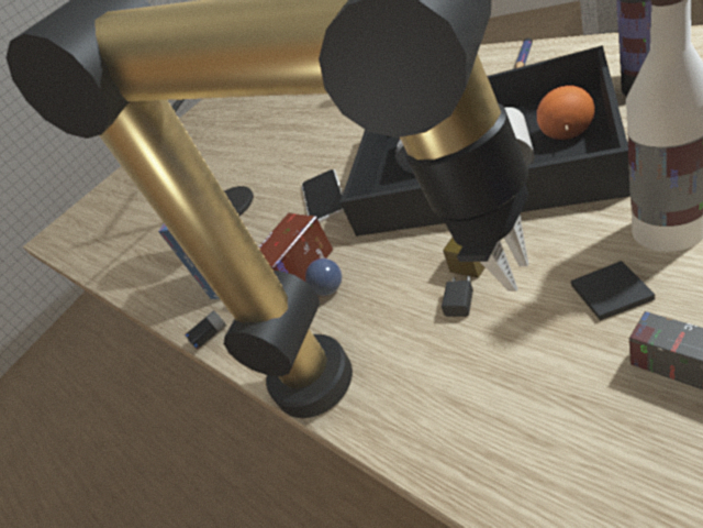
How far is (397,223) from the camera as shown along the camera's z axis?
33.73 inches

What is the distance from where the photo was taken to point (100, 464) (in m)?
2.014

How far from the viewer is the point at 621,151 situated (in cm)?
69.7

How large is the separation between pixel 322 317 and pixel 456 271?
8.04 inches

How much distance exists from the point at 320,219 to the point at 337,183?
10.4 cm

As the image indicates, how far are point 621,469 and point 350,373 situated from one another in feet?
1.002

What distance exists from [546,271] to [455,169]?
0.402 metres

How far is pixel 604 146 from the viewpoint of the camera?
827mm

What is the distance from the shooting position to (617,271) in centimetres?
65.0

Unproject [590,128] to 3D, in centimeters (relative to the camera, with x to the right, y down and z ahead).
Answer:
(37.6, -21.5, 87.1)

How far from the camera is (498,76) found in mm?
954

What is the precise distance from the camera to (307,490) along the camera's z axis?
5.380 feet

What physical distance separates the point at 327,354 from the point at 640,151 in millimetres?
421

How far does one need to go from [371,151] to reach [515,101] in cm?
27.1

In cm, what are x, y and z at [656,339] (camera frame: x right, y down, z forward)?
(29.0, 7.2, 53.2)

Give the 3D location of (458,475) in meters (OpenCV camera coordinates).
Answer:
(0.108, 0.216, 0.549)

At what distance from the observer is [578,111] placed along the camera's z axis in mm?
817

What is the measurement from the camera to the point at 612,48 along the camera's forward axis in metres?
1.020
